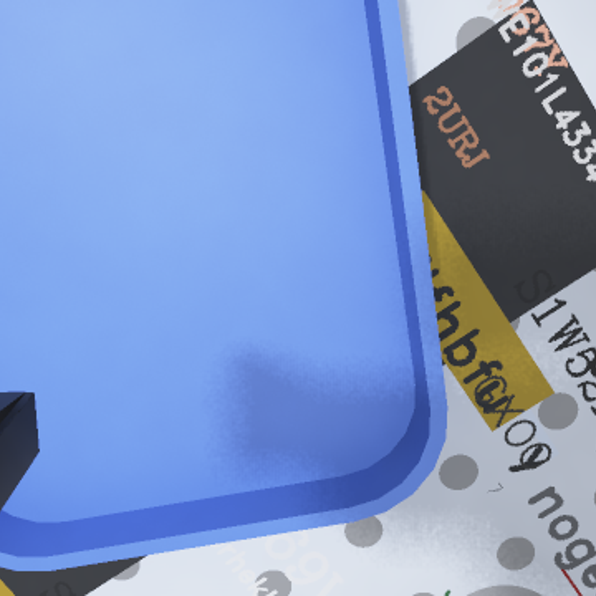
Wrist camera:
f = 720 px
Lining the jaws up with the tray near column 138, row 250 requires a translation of 5.0 centimetres to the left and 0.8 centimetres up.
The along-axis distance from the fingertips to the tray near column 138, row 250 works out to 12.1 centimetres.
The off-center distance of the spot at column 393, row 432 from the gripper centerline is 3.9 centimetres to the right.
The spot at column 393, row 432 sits 25.7 centimetres from the camera.
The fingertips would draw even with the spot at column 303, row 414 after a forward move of 12.2 centimetres.
